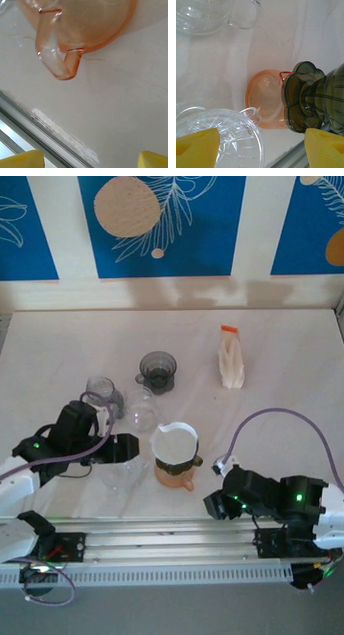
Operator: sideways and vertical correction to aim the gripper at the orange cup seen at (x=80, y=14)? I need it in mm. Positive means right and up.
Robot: (-10, 61)
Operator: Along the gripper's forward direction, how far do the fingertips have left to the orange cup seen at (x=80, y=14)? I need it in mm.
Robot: 126
